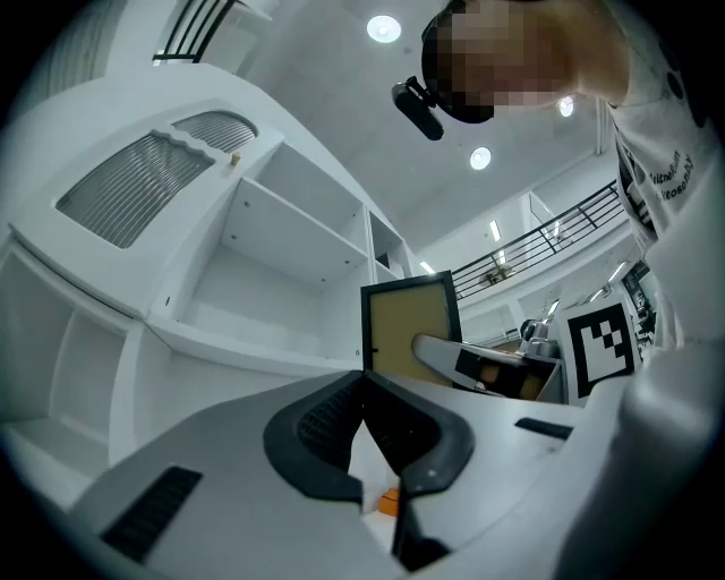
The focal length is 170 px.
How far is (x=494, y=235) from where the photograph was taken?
12.086ft

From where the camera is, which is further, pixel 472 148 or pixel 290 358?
pixel 472 148

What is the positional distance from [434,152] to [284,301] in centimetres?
394.4

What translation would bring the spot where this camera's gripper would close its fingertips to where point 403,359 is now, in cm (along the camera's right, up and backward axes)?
(3.7, -2.9, -7.8)

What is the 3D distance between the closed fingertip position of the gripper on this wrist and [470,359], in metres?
0.084

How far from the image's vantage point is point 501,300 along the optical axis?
3.341m

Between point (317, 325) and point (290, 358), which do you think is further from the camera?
point (317, 325)

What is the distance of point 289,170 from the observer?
0.543 meters

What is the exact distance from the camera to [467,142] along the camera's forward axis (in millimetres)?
2472

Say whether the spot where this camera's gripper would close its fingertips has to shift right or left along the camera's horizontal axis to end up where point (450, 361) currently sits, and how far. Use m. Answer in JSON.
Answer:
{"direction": "right", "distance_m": 0.071}

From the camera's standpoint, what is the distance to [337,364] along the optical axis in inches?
11.36

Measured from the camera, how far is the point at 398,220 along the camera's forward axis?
415.1cm

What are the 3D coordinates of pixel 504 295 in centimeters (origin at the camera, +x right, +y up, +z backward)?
(319.3, -13.7, -328.6)

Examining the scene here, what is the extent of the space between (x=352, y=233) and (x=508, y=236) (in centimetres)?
471.9

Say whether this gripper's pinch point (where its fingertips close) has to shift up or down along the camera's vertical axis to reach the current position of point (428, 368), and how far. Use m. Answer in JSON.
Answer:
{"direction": "down", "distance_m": 0.033}

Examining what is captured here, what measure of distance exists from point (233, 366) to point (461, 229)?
4910 millimetres

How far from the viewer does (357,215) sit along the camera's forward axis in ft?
2.278

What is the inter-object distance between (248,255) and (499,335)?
6.168 m

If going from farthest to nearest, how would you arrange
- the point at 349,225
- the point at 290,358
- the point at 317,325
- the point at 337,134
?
the point at 337,134 > the point at 349,225 > the point at 317,325 > the point at 290,358

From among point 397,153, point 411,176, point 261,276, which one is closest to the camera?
point 261,276

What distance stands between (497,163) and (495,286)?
9.065 ft

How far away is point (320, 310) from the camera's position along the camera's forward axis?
1.986 ft

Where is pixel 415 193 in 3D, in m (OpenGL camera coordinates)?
(1.151, 2.200, -3.542)

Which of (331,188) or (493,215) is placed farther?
(493,215)

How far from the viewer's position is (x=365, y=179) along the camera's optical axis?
129.54 inches

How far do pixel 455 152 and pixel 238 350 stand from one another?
4315 millimetres

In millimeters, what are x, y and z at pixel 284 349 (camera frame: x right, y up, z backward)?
(-232, -176, -457)
